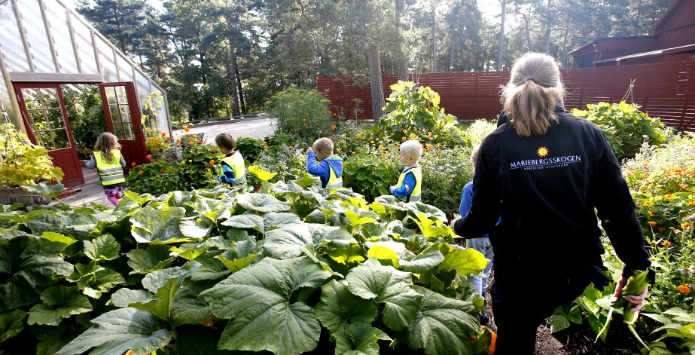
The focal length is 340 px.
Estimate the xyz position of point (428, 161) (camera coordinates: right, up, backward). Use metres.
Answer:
(1.20, 0.23, -5.00)

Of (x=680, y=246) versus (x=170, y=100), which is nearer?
(x=680, y=246)

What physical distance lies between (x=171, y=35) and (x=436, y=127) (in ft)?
117

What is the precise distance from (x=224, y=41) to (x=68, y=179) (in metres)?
27.2

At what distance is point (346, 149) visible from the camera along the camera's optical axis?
7057 mm

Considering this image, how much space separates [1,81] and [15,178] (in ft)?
11.2

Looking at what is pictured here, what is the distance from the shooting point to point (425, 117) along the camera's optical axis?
6.70 meters

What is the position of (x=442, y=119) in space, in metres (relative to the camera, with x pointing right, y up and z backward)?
(1.95, 1.19, -6.91)

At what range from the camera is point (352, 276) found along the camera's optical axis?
101 centimetres

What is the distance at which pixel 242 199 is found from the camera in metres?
1.57

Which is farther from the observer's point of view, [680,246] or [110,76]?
[110,76]

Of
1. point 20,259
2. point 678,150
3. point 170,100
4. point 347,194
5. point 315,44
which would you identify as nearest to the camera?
point 20,259

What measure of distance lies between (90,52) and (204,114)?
26061 mm

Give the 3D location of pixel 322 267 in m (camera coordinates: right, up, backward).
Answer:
(-0.08, -0.28, -1.04)

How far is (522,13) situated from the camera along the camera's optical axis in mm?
40069

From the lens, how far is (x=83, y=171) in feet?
31.0

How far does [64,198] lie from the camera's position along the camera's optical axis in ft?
21.4

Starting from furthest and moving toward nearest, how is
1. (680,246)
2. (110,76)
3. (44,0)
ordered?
(110,76), (44,0), (680,246)

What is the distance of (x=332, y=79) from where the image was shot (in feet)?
54.1

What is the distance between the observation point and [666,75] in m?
9.61

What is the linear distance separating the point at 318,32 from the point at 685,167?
38.6 feet

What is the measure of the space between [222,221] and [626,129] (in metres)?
8.05

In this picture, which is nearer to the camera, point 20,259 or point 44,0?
point 20,259
